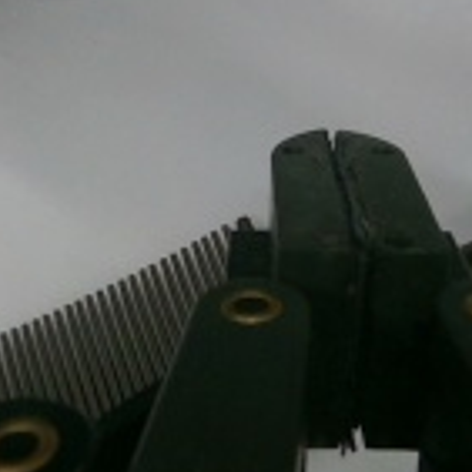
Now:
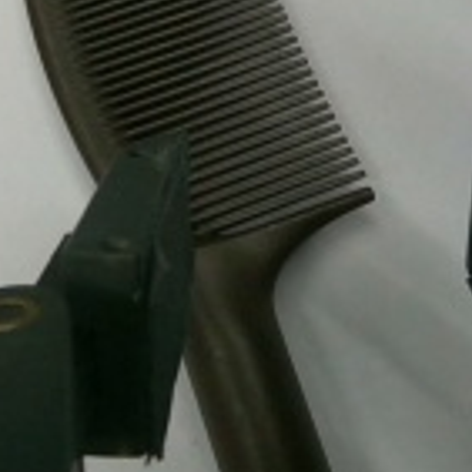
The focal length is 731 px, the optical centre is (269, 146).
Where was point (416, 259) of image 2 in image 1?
out of view
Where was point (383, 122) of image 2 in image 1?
out of view
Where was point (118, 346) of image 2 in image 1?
on the gripper
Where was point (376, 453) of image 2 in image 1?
out of view
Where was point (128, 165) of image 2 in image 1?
on the gripper
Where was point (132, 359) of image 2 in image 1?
on the gripper
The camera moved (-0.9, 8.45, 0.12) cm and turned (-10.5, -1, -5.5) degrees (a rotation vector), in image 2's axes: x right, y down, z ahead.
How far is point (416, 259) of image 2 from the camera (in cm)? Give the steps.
Match in image 1: out of view, so can't triangulate
Depth ≈ 14.4 cm
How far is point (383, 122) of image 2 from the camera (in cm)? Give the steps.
Match in image 1: out of view, so can't triangulate
Depth ≈ 15.0 cm
